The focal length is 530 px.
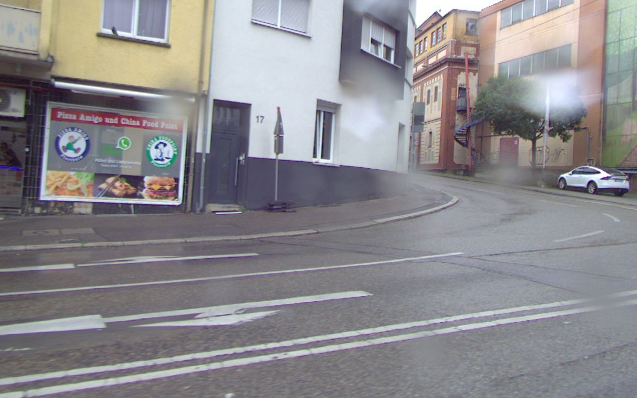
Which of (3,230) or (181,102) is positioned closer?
(3,230)

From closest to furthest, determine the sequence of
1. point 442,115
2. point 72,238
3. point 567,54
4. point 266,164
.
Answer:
1. point 72,238
2. point 266,164
3. point 567,54
4. point 442,115

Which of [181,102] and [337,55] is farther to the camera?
[337,55]

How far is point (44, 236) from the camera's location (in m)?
10.1

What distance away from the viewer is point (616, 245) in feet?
34.1

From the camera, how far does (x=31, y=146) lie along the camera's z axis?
12.7 m

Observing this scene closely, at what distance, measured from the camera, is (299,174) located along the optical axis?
55.7 ft

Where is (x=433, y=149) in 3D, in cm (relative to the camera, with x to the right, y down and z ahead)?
(1231, -518, 5796)

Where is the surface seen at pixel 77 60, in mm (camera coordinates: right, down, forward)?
(-6091, -3358, 12862)

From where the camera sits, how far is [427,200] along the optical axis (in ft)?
64.3

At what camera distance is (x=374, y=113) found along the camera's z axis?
20.0m

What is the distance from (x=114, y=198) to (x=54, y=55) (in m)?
3.80

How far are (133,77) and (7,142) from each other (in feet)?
21.7

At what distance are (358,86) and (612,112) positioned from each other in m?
30.7

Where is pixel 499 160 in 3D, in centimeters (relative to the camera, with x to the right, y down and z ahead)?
(1658, -349, 5004)

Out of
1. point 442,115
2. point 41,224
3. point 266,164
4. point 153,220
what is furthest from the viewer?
point 442,115

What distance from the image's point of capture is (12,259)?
1547cm

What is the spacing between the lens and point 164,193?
14.6 meters

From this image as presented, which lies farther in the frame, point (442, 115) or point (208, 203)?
point (442, 115)

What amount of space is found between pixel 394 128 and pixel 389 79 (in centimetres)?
249

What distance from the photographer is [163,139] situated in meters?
14.5

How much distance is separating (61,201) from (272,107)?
6.49 meters

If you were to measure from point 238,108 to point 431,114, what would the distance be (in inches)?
1810
